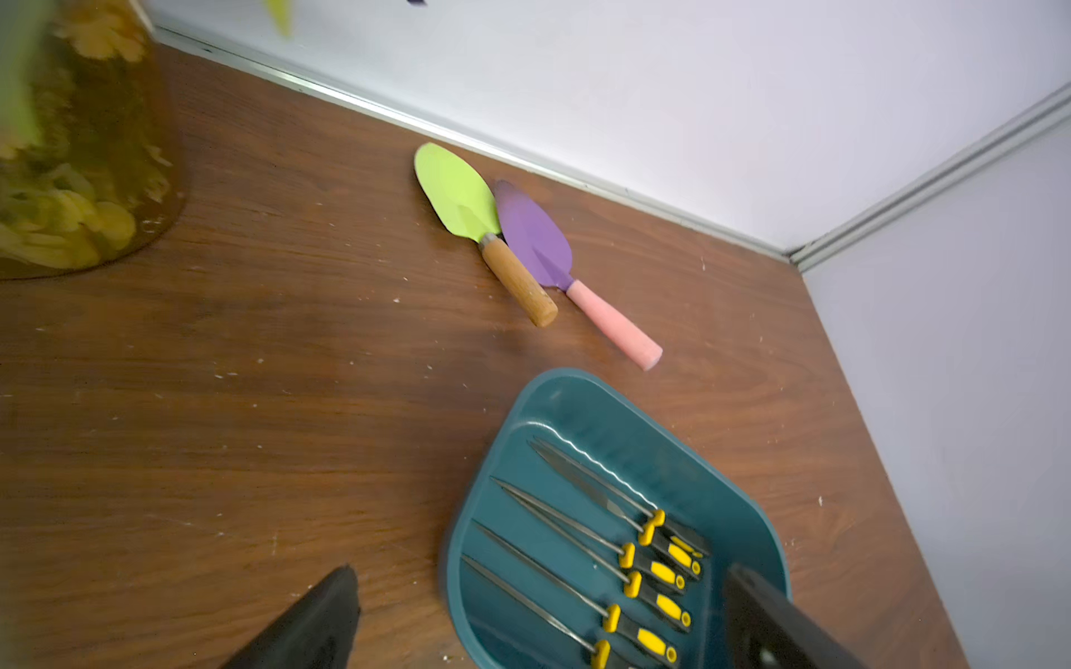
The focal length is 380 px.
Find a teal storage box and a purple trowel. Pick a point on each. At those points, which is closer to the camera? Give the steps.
Teal storage box: pixel (570, 410), depth ≈ 27.4 cm
Purple trowel: pixel (537, 242), depth ≈ 36.1 cm
Compare the depths: 27.4 < 36.1
Closer to the camera: teal storage box
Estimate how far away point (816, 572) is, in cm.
40.7
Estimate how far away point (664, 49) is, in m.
0.345
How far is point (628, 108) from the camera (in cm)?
39.2
